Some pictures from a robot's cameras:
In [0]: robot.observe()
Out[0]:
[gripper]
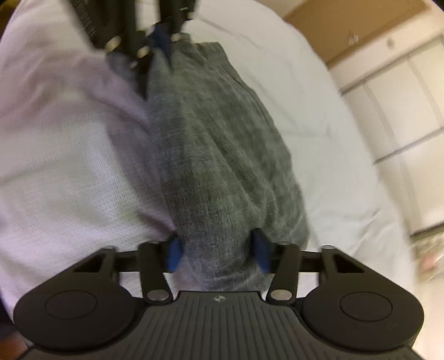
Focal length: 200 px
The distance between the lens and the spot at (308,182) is 0.31 metres.
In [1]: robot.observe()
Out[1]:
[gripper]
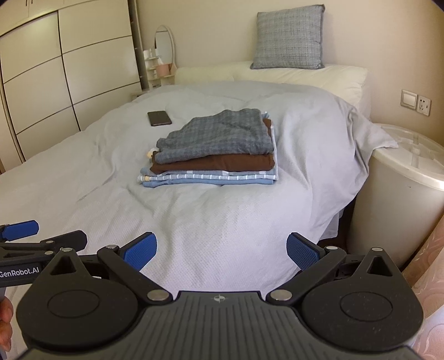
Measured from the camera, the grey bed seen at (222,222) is 0.32 metres away.
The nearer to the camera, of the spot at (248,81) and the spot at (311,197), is the spot at (311,197).
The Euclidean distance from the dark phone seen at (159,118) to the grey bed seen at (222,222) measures 0.54 metres.
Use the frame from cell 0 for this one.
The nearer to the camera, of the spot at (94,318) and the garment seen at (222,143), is the spot at (94,318).
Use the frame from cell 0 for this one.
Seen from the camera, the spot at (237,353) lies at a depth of 0.03 metres.
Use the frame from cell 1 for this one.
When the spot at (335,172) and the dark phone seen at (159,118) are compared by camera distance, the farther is the dark phone seen at (159,118).
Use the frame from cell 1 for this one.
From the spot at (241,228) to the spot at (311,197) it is 0.19 metres.
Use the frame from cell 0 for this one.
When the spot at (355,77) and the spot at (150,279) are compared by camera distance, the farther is the spot at (355,77).
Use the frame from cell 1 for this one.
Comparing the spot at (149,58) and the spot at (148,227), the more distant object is the spot at (149,58).
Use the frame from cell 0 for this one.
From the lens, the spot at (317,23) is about 1.46 metres away.
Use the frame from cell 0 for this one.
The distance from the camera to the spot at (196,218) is 0.11 metres.
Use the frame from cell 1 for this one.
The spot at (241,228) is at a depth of 0.32 metres.
